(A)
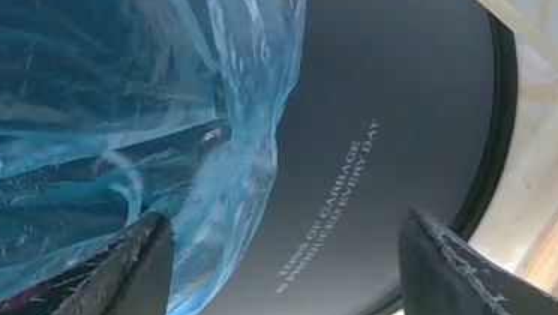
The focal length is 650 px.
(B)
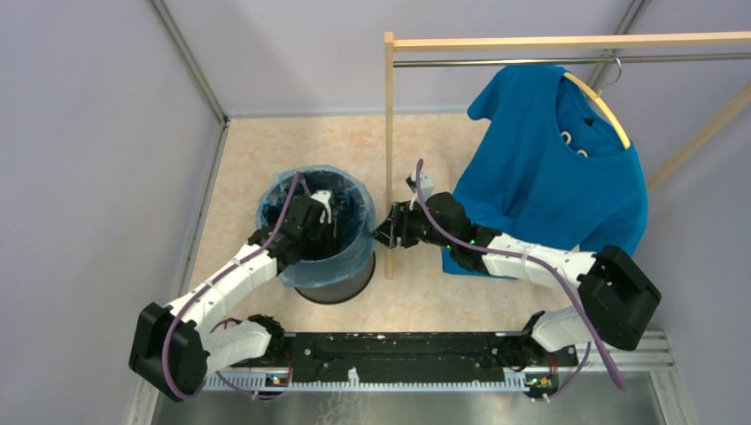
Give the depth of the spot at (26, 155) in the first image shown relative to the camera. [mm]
132mm.
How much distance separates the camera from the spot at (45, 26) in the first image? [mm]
126mm.
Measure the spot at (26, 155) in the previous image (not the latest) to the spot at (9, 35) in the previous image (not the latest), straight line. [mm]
24mm.
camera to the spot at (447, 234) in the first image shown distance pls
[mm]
123mm.
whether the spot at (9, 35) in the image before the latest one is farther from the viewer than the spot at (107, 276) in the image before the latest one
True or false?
True.
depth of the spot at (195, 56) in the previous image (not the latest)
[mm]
140mm.
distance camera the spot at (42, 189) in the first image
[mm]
138mm.
